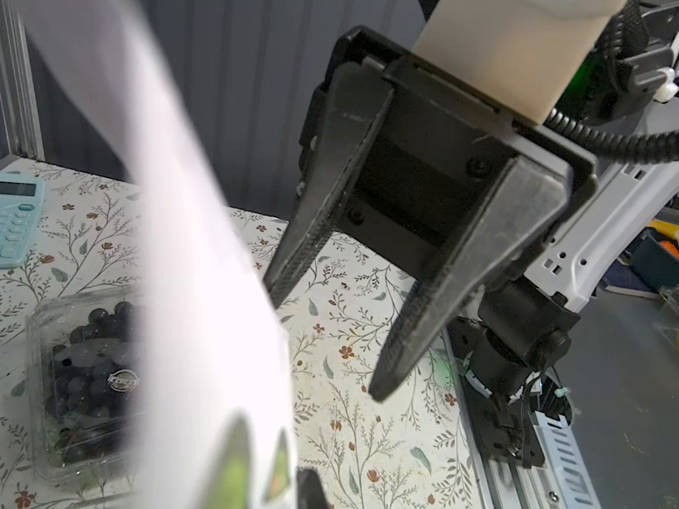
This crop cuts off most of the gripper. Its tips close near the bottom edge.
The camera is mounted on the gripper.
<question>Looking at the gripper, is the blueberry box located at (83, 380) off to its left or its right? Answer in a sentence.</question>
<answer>Horizontally, the blueberry box located at (83, 380) is offset from the gripper to the left.</answer>
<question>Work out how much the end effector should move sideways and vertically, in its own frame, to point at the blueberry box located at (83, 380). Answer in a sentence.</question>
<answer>It's 177 millimeters left and 170 millimeters down in the gripper's frame.</answer>
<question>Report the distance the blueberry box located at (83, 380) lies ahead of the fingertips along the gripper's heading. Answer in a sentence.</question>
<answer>Counting only the direction the gripper points, the blueberry box located at (83, 380) is ahead of the jaw tips by 214 millimeters.</answer>
